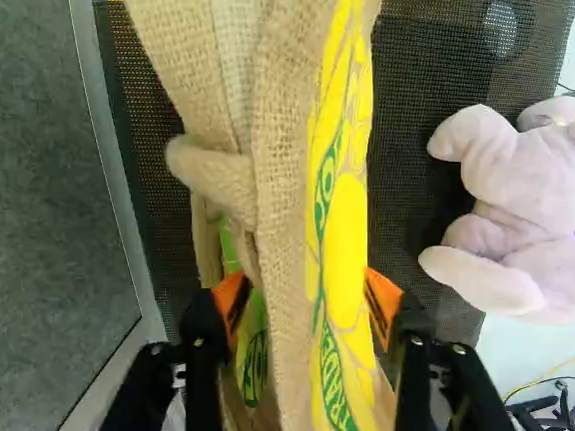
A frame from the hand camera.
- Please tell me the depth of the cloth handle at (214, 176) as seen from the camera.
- Close to 6.9 cm.
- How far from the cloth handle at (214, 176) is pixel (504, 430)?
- Close to 13.0 cm.
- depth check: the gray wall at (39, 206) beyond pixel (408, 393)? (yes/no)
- Yes
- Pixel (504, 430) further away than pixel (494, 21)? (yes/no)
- No
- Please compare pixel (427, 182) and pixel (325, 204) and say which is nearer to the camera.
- Looks like pixel (325, 204).
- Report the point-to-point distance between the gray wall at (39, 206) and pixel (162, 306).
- ~23.4 cm
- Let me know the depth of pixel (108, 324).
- I'd estimate 29.9 cm.
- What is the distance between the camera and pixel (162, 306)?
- Estimated at 39.8 cm.
